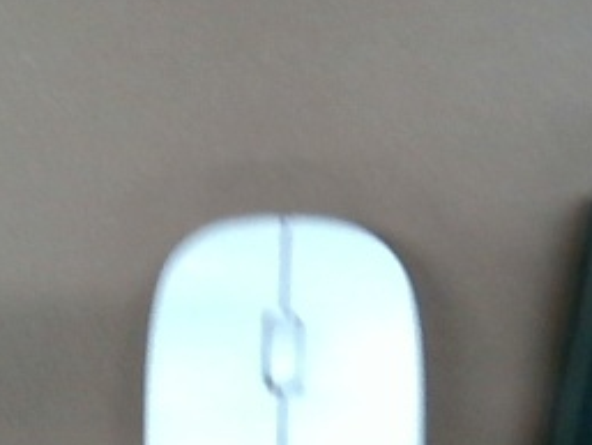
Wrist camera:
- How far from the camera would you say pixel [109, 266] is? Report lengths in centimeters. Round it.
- 20 centimeters
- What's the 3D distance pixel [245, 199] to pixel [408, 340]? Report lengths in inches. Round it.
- 2 inches
